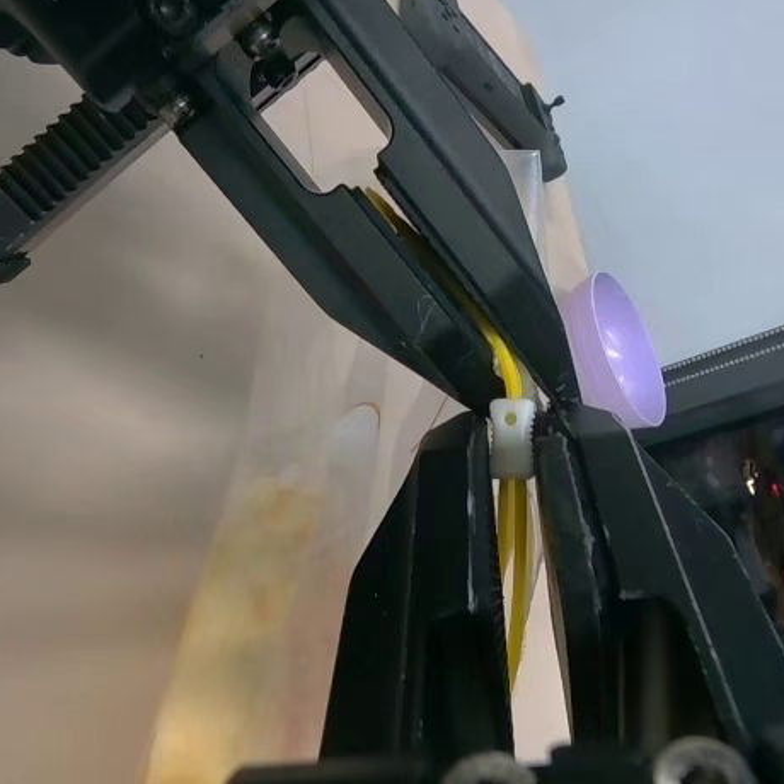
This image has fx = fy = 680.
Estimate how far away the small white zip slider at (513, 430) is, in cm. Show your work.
Real size: about 1.0 cm
Edges: (513, 399), (513, 478)
Size in the image = 478 - 399 = 79 px
Distance = focal length * real size / size in the image = 680 * 1.0 / 79 = 8.6 cm
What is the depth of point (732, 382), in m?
0.665
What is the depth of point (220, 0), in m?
0.093
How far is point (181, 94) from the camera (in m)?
0.100
